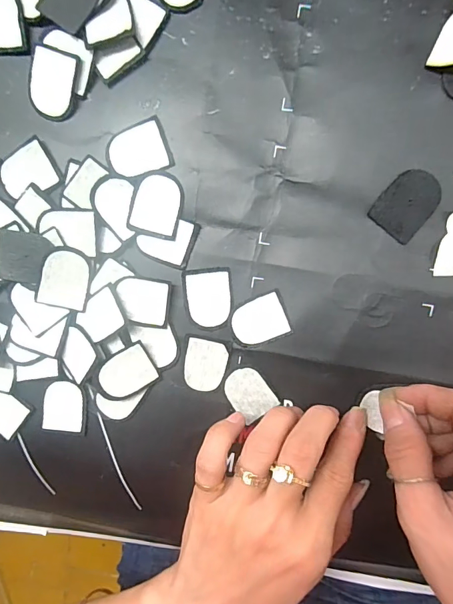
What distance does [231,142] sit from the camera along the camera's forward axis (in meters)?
0.22

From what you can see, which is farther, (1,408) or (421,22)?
(1,408)

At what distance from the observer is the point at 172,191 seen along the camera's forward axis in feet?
0.73

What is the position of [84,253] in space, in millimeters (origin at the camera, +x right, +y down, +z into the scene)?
(-79, -27, 224)

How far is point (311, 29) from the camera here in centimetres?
22.0

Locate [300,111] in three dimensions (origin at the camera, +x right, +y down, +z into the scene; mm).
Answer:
(39, -100, 221)

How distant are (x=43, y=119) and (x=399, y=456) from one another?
0.845 ft

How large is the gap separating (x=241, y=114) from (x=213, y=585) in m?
0.24

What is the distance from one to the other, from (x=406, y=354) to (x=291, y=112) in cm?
14.7

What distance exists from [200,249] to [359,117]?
0.11m

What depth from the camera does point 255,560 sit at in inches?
7.21

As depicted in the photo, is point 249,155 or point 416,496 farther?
point 249,155

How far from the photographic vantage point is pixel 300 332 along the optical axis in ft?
0.75

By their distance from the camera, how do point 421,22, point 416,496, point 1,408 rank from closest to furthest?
point 416,496 < point 421,22 < point 1,408

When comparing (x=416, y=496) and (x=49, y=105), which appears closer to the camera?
(x=416, y=496)

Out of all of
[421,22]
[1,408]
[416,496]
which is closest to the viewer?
[416,496]

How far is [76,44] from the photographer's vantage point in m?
0.21

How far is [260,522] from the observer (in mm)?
184

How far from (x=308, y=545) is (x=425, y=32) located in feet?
0.85

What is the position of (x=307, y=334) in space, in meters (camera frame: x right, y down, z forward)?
(0.046, 0.019, 0.229)

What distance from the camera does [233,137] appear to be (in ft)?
0.73

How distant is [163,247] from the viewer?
0.746 ft

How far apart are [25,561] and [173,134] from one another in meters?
1.21
